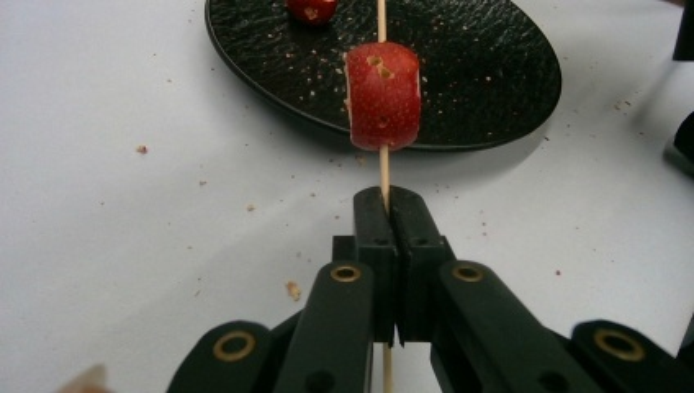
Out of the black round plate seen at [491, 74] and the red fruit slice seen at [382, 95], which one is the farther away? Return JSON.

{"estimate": "black round plate"}

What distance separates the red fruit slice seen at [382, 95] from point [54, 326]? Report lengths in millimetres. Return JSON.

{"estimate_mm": 123}

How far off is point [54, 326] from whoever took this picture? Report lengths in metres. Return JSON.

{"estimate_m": 0.112}

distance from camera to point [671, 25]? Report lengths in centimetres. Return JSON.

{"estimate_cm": 33.1}

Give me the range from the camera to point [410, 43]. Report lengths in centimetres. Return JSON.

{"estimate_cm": 22.5}

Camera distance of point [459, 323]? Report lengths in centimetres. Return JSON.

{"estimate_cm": 6.1}

